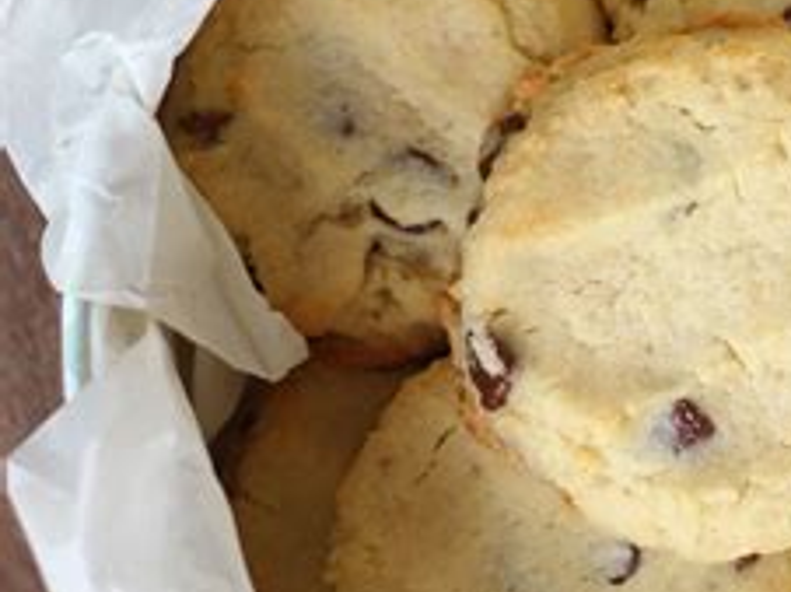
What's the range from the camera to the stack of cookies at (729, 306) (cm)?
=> 52 centimetres
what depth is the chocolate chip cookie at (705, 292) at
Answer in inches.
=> 20 inches
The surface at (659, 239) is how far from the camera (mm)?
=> 518 millimetres
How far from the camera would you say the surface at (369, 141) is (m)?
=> 0.54 metres
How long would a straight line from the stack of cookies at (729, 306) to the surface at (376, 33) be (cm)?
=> 7 centimetres
